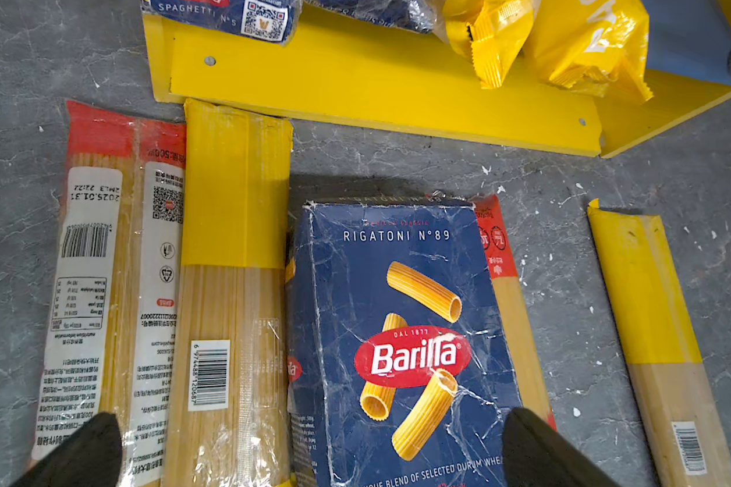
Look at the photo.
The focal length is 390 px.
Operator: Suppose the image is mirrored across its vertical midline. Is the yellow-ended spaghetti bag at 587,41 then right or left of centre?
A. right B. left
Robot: B.
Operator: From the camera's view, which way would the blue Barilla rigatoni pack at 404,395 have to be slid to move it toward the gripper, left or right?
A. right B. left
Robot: B.
